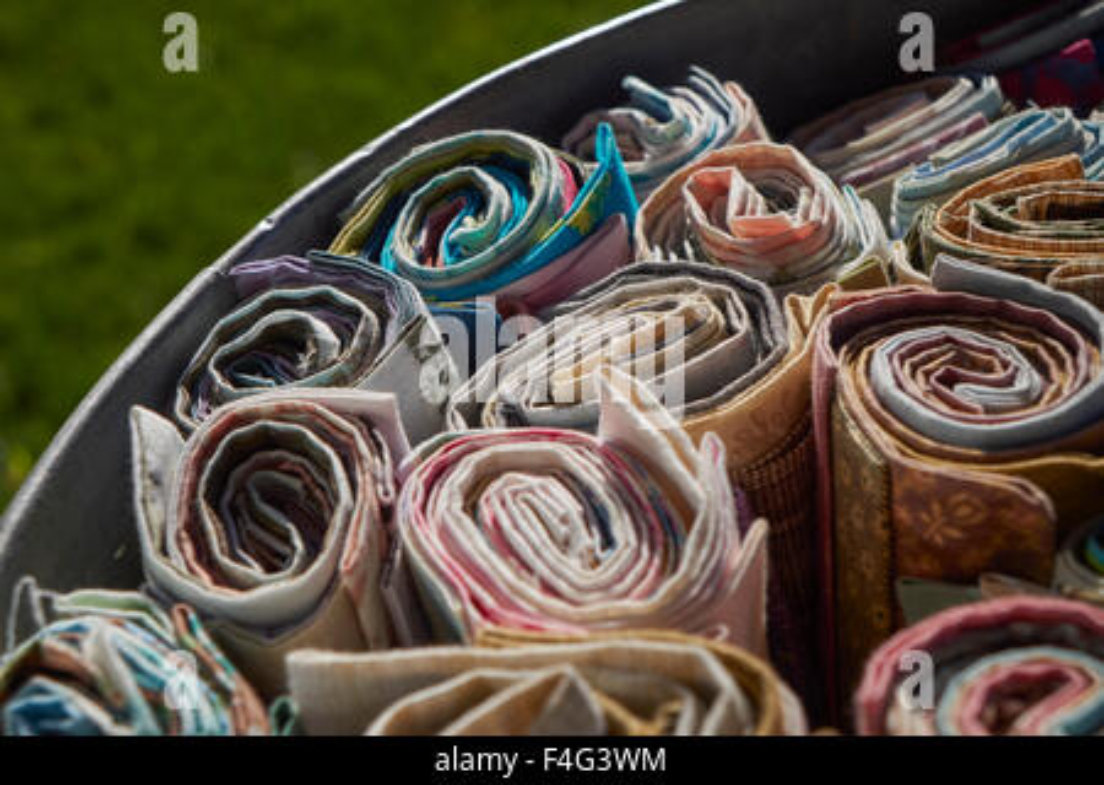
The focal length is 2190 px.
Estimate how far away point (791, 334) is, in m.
0.60
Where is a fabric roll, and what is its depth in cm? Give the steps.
Position in the image: (548, 690)
Endpoints: (293, 690), (788, 690)
Span in pixels = 788 − 293 = 495 px
True span ≈ 11.0 cm
Depth = focal length × true span ÷ span in pixels = 2190 × 11.0 ÷ 495 = 48.7 cm
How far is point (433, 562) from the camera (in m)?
0.54
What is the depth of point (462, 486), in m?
0.56
